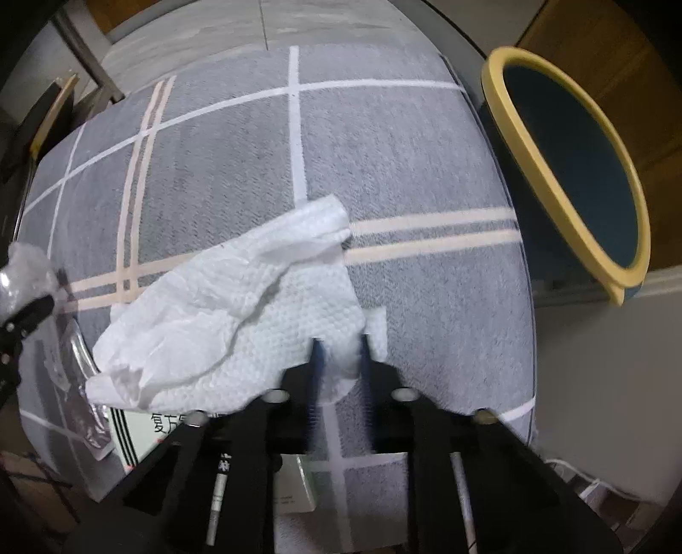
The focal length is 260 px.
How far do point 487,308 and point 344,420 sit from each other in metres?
0.101

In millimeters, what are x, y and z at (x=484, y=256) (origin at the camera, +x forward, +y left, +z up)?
(137, -83, 15)

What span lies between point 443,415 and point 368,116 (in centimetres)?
17.0

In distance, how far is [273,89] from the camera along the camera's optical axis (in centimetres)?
14.9

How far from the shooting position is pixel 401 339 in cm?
13.1

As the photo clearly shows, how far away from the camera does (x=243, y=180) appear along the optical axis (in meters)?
0.139

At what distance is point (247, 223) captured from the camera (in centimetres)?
13.6

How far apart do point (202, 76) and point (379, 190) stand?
0.617ft

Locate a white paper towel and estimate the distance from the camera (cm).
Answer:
[239,311], 11.9 cm

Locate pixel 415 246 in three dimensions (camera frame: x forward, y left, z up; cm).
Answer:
(13.7, -4.0, 1.9)

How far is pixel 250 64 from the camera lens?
0.152 metres

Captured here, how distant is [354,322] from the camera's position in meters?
0.128

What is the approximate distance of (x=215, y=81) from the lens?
0.148 m

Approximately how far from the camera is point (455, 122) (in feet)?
0.490

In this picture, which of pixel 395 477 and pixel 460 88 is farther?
pixel 460 88

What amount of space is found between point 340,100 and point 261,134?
59 millimetres

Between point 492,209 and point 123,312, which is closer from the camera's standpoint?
point 123,312

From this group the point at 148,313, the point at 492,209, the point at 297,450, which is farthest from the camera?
the point at 492,209
